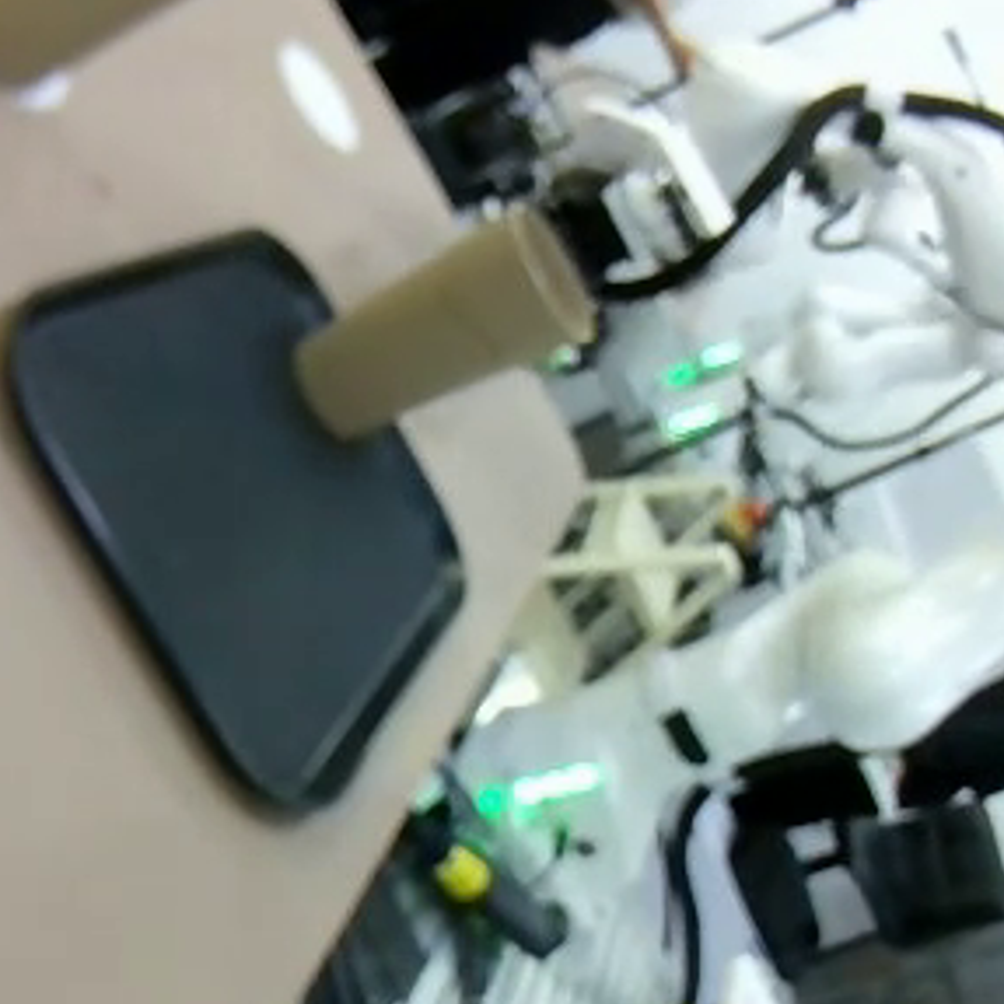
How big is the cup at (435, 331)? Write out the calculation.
Physical span ~ 17.3 cm
Edges: (304, 397), (570, 264)
Span in the image = sqrt((570 - 304)**2 + (397 - 264)**2) = 297 px
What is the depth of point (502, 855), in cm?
102.1
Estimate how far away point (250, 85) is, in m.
0.843
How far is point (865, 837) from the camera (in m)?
3.304
